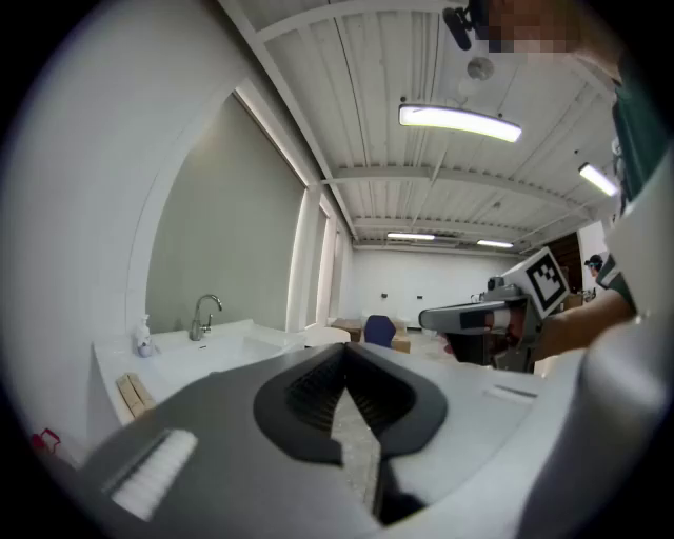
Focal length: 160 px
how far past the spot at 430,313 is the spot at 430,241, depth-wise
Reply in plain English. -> by 4.04 metres
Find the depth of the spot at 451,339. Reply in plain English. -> The depth is 0.17 metres.
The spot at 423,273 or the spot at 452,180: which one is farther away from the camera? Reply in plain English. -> The spot at 423,273, by depth.
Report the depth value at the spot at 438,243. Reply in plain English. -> The camera is 4.15 metres from the spot at 438,243.
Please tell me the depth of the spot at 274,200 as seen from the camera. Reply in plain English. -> Roughly 1.56 metres from the viewpoint.
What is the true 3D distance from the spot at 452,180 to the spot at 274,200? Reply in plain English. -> It's about 2.31 metres.
